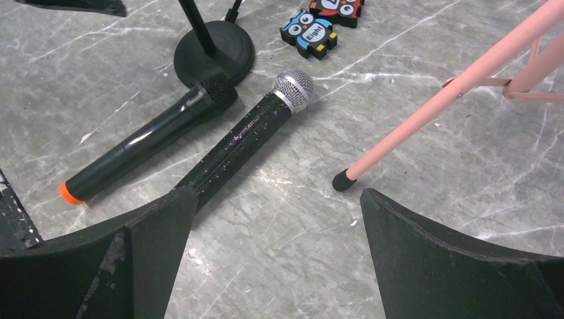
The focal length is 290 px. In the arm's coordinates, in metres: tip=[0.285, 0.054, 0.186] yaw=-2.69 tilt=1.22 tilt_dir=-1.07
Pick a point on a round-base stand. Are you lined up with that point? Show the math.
Round-base stand: at (231, 59)
Spot straight below the gripper: (304, 230)
Gap right in the image ≈ -0.092 m
Gap up in the image ≈ 0.221 m
Image right, in the arm's axes = (cos(yaw), sin(yaw)) = (cos(-2.69), sin(-2.69)) = (-0.900, -0.436)
Image up, in the arm's axes = (-sin(yaw), cos(yaw)) = (0.436, -0.900)
Move = gap right × image right + gap up × image up = -0.092 × (-0.900, -0.436) + 0.221 × (0.436, -0.900) = (0.179, -0.159) m
New position = tip + move = (0.285, 0.054) + (0.179, -0.159) = (0.464, -0.105) m
Distance to move = √(0.179² + (-0.159)²) = 0.239 m
Lined up (within 0.02 m)? 0.239 ≥ 0.02, so no
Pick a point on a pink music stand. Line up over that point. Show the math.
Pink music stand: at (545, 61)
Spot straight below the gripper: (304, 230)
Gap right in the image ≈ 0.223 m
Gap up in the image ≈ 0.134 m
Image right, in the arm's axes = (cos(yaw), sin(yaw)) = (cos(-2.69), sin(-2.69)) = (-0.900, -0.436)
Image up, in the arm's axes = (-sin(yaw), cos(yaw)) = (0.436, -0.900)
Move = gap right × image right + gap up × image up = 0.223 × (-0.900, -0.436) + 0.134 × (0.436, -0.900) = (-0.142, -0.218) m
New position = tip + move = (0.285, 0.054) + (-0.142, -0.218) = (0.143, -0.164) m
Distance to move = √((-0.142)² + (-0.218)²) = 0.260 m
Lined up already (within 0.02 m)? 0.260 ≥ 0.02, so no
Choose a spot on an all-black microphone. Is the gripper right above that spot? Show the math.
All-black microphone: at (210, 98)
Spot straight below the gripper: (304, 230)
Gap right in the image ≈ -0.104 m
Gap up in the image ≈ 0.148 m
Image right, in the arm's axes = (cos(yaw), sin(yaw)) = (cos(-2.69), sin(-2.69)) = (-0.900, -0.436)
Image up, in the arm's axes = (-sin(yaw), cos(yaw)) = (0.436, -0.900)
Move = gap right × image right + gap up × image up = -0.104 × (-0.900, -0.436) + 0.148 × (0.436, -0.900) = (0.158, -0.088) m
New position = tip + move = (0.285, 0.054) + (0.158, -0.088) = (0.443, -0.034) m
Distance to move = √(0.158² + (-0.088)²) = 0.181 m
Lined up (within 0.02 m)? 0.181 ≥ 0.02, so no
